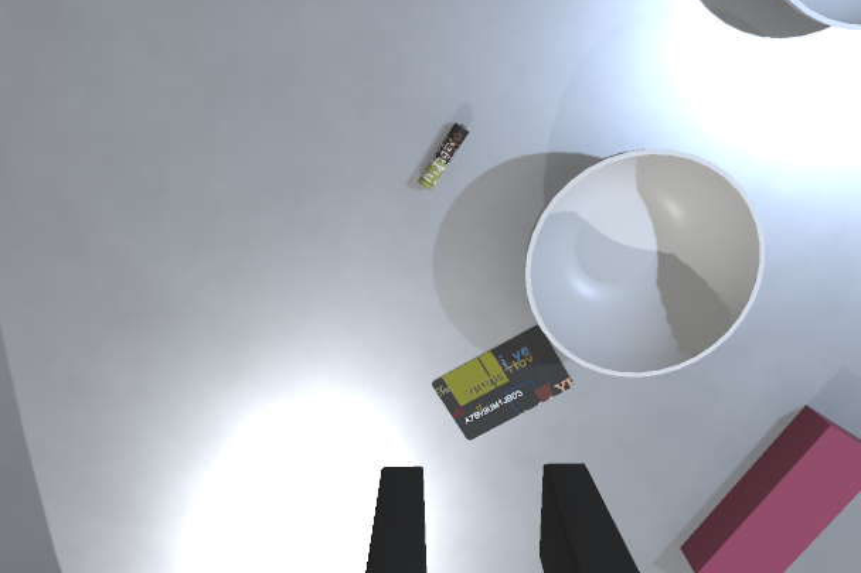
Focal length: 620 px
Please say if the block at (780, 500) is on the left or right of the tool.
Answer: right
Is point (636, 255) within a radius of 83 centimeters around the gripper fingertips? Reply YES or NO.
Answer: YES
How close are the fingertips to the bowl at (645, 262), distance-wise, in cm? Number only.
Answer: 34.3
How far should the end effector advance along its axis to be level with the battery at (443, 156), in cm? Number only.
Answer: 30.0
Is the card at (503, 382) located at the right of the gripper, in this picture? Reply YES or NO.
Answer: YES
